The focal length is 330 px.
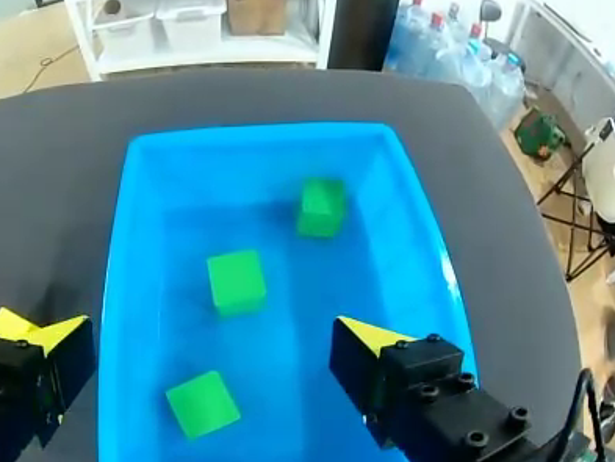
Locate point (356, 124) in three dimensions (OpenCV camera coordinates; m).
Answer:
(0.033, -0.067, 0.204)

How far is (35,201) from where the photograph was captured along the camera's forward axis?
8.42 inches

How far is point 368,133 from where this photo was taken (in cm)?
20.3

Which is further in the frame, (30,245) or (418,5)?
(418,5)

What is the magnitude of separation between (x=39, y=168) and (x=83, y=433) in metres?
0.240

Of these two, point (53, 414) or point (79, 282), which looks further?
point (79, 282)

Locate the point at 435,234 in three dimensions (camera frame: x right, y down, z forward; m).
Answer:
(0.070, 0.003, 0.171)

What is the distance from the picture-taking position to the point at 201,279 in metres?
0.208

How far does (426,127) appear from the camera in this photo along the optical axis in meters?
0.327

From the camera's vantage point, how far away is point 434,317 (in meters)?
0.167

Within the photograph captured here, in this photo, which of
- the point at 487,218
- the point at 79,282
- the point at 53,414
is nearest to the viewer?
the point at 53,414

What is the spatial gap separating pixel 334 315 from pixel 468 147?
242mm

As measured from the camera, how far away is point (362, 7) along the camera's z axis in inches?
49.28

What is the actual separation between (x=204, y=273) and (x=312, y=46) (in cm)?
149.0

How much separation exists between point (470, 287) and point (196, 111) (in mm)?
290

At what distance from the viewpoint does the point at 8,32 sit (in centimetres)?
162.5

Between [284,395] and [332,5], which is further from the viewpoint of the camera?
[332,5]

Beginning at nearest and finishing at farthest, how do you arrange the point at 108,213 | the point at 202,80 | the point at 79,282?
the point at 79,282 < the point at 108,213 < the point at 202,80

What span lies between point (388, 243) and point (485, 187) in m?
0.165

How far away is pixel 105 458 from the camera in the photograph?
0.309ft

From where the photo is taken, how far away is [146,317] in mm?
168

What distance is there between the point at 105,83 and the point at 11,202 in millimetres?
177

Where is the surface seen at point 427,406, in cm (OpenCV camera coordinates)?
(3.1, 4.1, 6.7)
